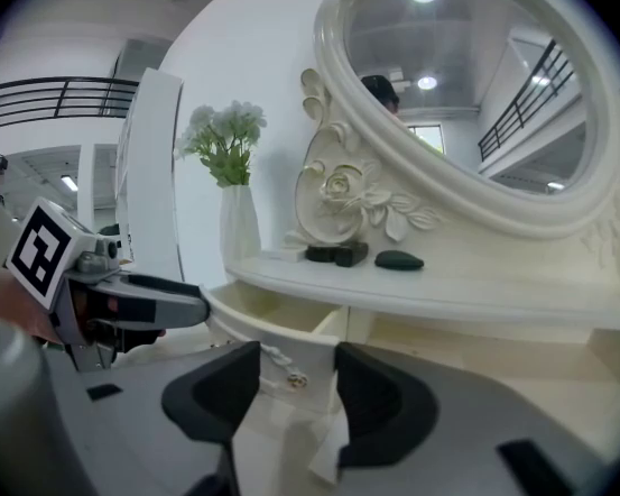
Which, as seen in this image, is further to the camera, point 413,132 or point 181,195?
point 181,195

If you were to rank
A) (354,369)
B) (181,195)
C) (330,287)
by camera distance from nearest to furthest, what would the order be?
(354,369), (330,287), (181,195)

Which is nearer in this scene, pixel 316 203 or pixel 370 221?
pixel 370 221

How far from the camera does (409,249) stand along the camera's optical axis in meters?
0.203

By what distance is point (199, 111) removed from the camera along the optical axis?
0.179 m

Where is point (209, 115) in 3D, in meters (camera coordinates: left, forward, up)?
(0.143, 0.187, 0.196)

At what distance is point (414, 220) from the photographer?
196mm

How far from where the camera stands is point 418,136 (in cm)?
16.8

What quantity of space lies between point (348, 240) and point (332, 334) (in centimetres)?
14.8

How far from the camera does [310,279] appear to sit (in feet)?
0.490

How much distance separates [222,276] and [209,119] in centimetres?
49.1

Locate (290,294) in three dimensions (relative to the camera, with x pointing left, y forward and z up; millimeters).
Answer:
(16, 139, -39)

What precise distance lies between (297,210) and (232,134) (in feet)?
0.547

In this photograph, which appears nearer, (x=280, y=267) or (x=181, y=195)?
(x=280, y=267)

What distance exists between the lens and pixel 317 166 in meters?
0.250

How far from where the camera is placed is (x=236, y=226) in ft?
0.834

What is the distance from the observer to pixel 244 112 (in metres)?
0.208

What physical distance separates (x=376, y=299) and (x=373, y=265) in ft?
0.275

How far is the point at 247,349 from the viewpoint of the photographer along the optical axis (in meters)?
0.080

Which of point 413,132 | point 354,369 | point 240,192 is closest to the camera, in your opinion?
point 354,369

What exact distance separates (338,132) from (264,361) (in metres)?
0.278

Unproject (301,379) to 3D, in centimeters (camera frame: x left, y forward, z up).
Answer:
(0.5, 9.4, -8.7)

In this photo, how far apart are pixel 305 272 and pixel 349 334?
7.5 centimetres
